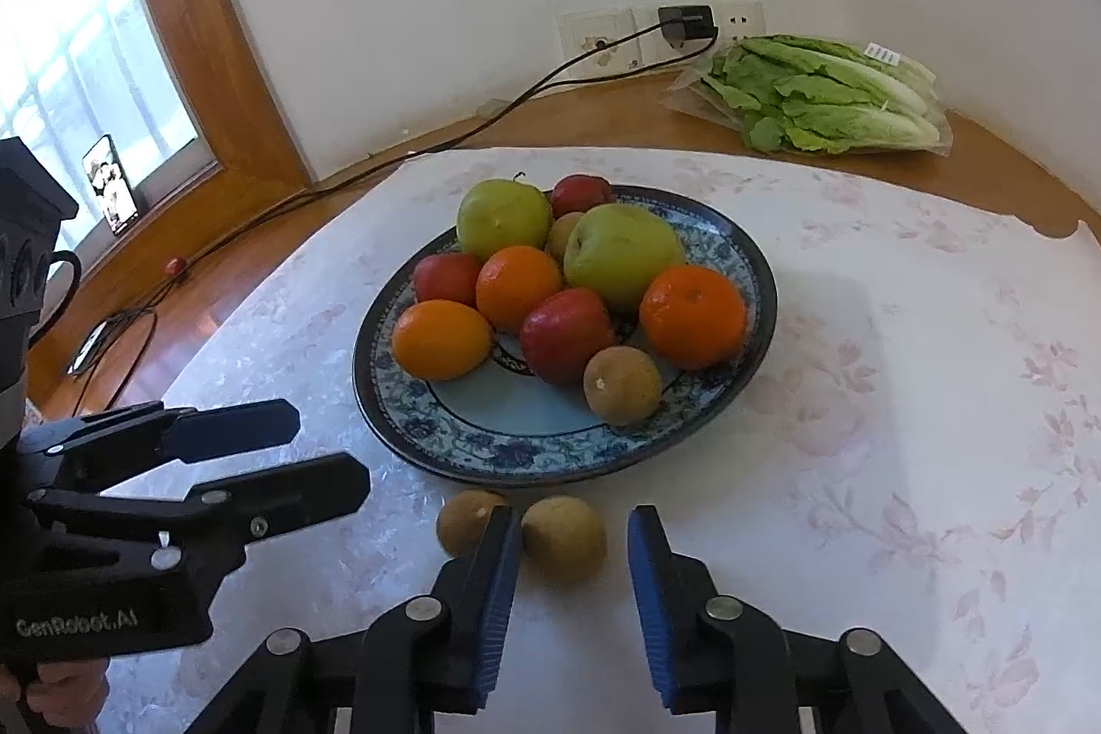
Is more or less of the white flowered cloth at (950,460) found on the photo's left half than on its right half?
less
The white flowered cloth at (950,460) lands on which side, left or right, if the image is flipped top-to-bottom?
right
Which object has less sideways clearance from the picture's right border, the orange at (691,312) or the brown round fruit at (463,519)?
the orange
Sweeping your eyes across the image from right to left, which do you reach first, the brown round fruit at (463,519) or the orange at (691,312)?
the orange
